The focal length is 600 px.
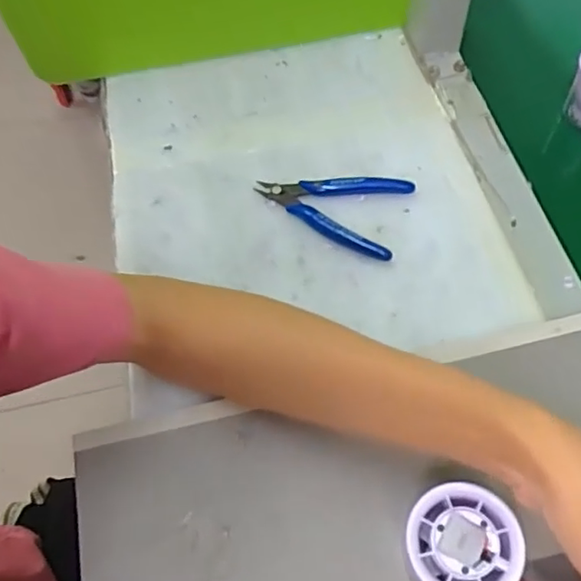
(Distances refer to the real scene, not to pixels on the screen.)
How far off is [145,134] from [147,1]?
302mm

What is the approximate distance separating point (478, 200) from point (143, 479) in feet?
1.084

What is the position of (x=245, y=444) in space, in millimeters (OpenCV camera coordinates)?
(-30, 102, 395)

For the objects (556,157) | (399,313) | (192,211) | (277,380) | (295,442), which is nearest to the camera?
(277,380)

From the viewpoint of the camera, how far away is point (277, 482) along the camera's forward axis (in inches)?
15.18

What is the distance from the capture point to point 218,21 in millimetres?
765

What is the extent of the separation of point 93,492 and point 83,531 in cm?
2.4

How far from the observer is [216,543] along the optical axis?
373 millimetres

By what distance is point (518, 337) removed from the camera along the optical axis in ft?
1.357

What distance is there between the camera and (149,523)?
38.3 centimetres

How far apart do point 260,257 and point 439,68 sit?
10.38 inches

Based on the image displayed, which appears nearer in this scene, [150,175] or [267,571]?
[267,571]

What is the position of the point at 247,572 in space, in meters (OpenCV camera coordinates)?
(-0.026, 0.171, 0.364)

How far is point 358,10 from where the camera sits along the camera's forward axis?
2.410 feet

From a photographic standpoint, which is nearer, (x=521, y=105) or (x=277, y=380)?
(x=277, y=380)

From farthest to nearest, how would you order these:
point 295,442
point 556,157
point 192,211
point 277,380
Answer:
point 556,157
point 192,211
point 295,442
point 277,380

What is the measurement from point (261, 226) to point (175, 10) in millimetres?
432

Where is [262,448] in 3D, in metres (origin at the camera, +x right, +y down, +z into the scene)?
(-0.018, 0.103, 0.393)

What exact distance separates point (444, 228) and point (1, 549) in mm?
448

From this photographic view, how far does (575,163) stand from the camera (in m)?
0.554

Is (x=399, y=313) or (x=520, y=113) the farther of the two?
(x=520, y=113)

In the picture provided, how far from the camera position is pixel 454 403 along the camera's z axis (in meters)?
0.296

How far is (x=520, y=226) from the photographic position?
47.4cm
